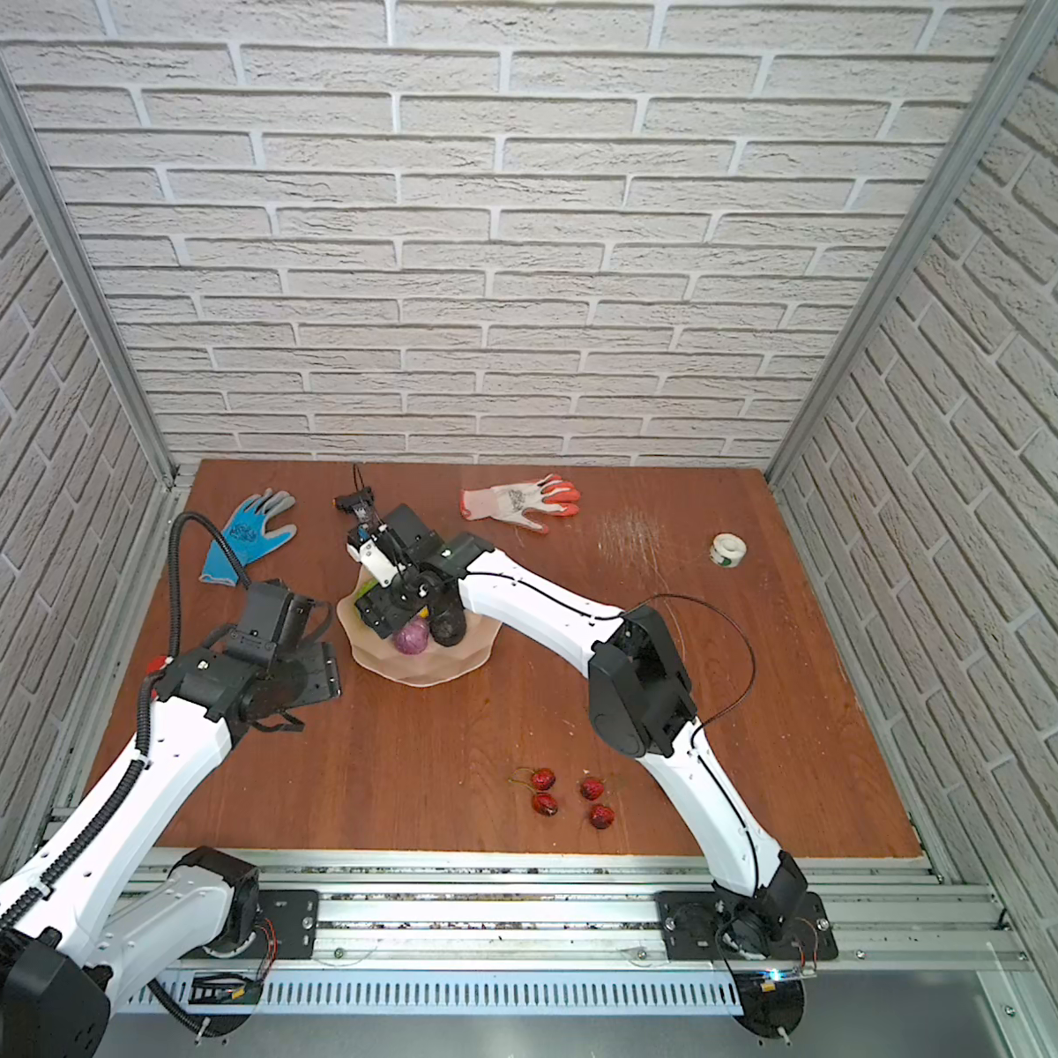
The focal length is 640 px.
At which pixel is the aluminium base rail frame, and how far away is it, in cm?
(454, 934), 75.5 cm
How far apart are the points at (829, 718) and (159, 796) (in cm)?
90.9
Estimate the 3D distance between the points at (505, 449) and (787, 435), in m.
0.533
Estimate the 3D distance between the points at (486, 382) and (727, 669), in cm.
61.9
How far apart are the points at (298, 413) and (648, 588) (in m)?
0.701
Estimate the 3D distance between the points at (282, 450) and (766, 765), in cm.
97.7
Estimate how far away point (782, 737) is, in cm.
92.2
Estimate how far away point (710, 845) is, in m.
0.664
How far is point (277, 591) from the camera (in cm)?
61.2
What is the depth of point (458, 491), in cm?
121.5
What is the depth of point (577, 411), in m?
1.183
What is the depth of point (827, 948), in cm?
74.6
